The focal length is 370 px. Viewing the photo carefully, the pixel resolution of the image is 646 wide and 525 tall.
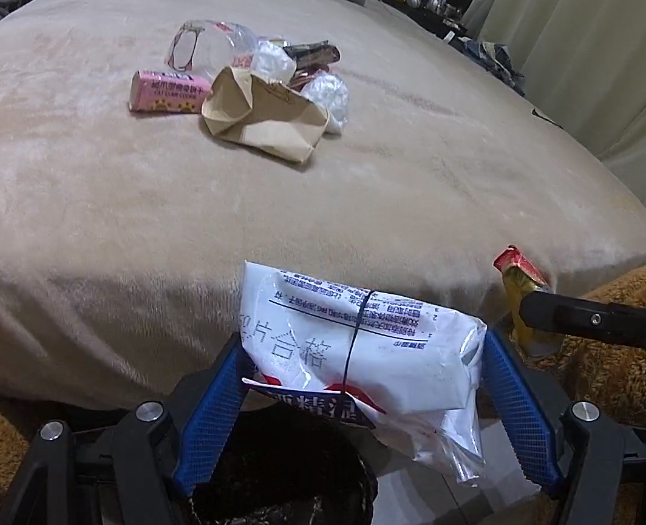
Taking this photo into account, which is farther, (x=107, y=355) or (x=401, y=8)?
(x=401, y=8)

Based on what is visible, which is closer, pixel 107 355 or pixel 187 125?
pixel 107 355

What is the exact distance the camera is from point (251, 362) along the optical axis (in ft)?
0.35

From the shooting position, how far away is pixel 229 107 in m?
0.26

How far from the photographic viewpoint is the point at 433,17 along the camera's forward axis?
1729 millimetres

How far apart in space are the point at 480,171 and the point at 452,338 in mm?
369

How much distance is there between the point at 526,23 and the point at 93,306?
2.18 meters

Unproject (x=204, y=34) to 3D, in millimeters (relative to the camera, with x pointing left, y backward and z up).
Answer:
(106, -263, 188)

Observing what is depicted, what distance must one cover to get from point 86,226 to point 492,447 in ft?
2.72

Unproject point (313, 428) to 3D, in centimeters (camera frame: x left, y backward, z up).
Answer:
(1.9, -52.6, -25.0)

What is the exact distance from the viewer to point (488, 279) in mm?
318

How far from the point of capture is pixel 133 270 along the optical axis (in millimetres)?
183

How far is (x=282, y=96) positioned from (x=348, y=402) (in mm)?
236

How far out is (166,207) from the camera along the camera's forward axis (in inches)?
8.27

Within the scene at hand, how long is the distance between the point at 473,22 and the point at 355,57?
196.3 cm

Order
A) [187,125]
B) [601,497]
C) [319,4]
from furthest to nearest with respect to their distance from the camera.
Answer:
1. [319,4]
2. [187,125]
3. [601,497]

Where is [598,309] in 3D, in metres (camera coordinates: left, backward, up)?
(-0.122, -0.134, -0.023)

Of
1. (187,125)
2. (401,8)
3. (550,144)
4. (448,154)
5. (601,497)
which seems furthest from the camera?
(401,8)

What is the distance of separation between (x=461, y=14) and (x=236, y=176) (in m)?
2.45

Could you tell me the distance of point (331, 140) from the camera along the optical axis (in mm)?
331

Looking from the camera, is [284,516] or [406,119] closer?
[406,119]

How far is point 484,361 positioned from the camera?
0.10 m

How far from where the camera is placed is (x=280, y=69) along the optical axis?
0.33 m
